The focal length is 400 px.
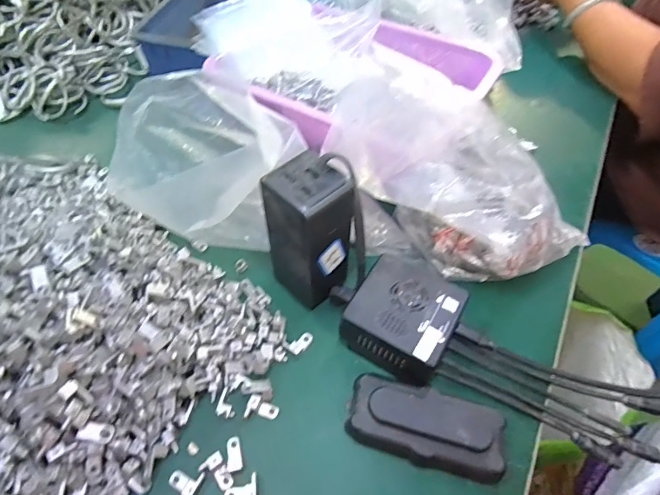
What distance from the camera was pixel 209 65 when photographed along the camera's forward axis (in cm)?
46.6

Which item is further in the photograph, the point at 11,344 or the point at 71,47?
the point at 71,47

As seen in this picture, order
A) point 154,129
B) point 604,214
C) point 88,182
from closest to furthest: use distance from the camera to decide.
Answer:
point 154,129, point 88,182, point 604,214

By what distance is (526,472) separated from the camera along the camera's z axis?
0.968ft

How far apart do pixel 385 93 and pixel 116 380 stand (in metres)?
0.332

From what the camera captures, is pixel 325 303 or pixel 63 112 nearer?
pixel 325 303

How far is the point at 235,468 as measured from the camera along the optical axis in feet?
0.912

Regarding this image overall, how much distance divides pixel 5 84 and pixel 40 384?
498mm

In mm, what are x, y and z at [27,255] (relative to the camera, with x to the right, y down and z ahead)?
(-227, 6, 280)

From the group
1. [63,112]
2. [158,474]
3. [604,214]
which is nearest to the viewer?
[158,474]

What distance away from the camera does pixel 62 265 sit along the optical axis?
29.2 centimetres

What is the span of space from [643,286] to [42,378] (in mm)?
1391

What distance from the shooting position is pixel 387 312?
1.025 ft

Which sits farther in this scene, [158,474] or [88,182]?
[88,182]

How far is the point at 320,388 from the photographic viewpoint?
32.0cm

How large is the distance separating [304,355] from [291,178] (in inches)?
5.91

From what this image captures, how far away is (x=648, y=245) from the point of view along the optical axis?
781 millimetres

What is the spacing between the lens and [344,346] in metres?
0.341

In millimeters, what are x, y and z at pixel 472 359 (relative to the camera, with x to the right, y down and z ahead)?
(113, 91, 335)

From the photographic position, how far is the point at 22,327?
9.85 inches

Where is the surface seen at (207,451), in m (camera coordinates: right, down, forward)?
(-0.091, 0.151, 0.290)

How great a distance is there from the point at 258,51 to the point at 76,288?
16.00 inches

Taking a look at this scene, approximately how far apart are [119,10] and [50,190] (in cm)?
38.4
